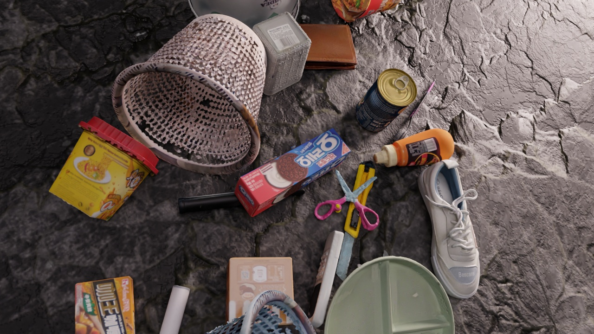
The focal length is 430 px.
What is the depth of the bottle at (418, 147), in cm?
79.5
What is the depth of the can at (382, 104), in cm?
78.9
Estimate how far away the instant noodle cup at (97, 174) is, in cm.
64.1
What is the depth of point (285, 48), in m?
0.730
